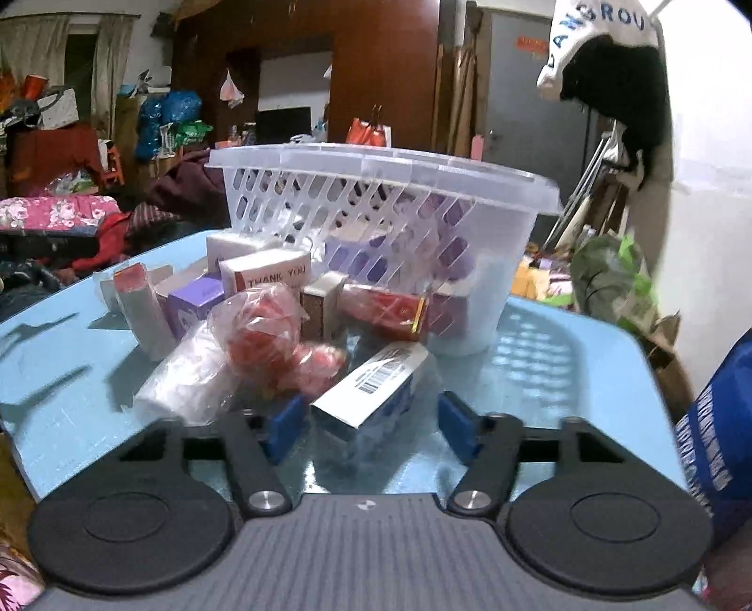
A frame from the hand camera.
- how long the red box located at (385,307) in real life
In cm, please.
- 4.8 centimeters
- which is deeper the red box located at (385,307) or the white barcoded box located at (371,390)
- The red box
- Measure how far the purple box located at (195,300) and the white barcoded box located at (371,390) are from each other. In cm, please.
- 11.9 centimeters
